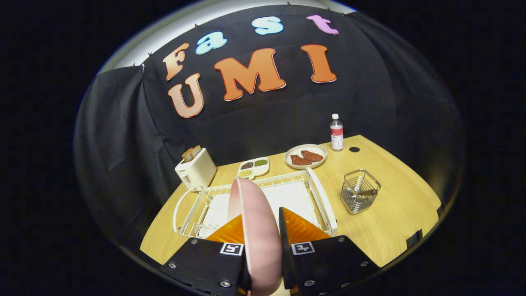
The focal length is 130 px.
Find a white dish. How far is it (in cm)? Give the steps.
Pixel: (314, 148)
Edges: (284, 159), (326, 154)
Span in pixels = √((326 - 284)² + (159 - 154)²) = 42 px
Real span ≈ 20.0 cm
Distance = focal length × real span / span in pixels = 130 × 20.0 / 42 = 61.9 cm
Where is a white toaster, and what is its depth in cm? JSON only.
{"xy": [196, 171], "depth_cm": 51.6}
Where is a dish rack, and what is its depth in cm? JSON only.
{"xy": [293, 190], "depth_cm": 42.0}
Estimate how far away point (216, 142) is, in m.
0.811
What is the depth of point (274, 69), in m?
0.571
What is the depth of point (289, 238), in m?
0.079
